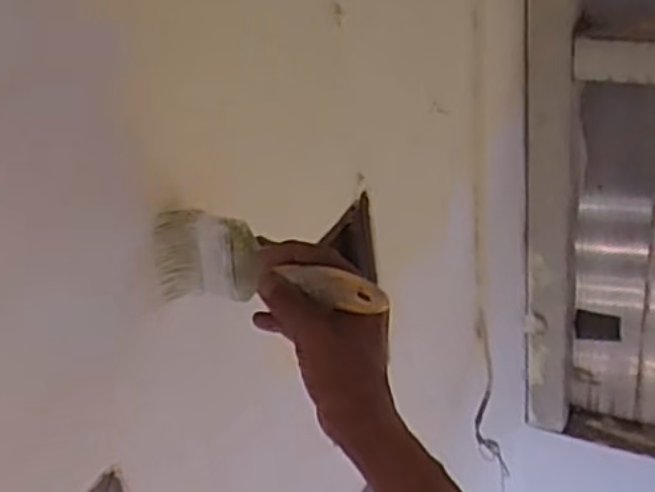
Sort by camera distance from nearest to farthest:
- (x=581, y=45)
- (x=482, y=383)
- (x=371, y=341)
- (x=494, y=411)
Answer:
(x=371, y=341) < (x=482, y=383) < (x=581, y=45) < (x=494, y=411)

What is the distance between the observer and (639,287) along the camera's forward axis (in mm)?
1670

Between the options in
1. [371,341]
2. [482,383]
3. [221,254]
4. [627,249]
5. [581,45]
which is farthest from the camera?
[627,249]

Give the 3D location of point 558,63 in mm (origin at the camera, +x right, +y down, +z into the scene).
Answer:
(395, -312, 1406)

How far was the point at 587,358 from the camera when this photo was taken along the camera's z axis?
5.918ft

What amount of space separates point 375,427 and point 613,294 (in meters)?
1.336

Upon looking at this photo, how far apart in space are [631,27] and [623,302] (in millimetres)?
579

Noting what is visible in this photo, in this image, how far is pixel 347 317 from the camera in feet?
1.730

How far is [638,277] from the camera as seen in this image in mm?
1661

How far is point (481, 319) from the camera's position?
4.591 ft

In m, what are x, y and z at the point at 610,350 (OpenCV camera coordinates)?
(0.610, 0.225, 1.775)

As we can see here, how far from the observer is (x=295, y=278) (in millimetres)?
548

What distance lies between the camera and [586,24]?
1.478 metres

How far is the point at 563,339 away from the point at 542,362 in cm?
6.9

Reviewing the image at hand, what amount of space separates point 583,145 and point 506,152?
0.183 metres

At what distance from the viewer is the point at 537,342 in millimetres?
1741

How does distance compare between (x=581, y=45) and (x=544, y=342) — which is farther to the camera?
(x=544, y=342)

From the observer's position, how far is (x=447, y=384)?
1314 mm

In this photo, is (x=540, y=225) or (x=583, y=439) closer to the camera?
(x=540, y=225)

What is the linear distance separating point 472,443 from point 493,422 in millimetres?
565

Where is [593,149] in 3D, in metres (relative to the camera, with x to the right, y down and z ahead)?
(0.507, -0.184, 1.571)

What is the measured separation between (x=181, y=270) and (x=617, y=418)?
1.498 m
